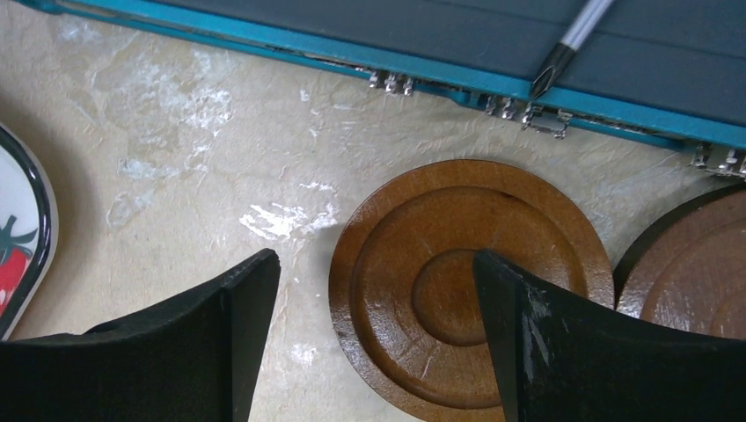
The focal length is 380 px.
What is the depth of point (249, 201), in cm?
17.3
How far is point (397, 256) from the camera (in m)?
0.157
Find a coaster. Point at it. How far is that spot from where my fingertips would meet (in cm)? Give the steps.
Where the fingertips would meet: at (376, 256), depth ≈ 15.0 cm
Coaster: at (459, 207), depth ≈ 14.9 cm
Forward = object depth - fingertip depth = 14.9 - 15.0 = -0.1 cm
Right of the fingertips ≈ 3.3 cm
Down from the fingertips ≈ -1.9 cm
Distance = √(forward² + right² + down²) = √((-0.1)² + 3.3² + (-1.9)²) = 3.8 cm
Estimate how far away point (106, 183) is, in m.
0.186
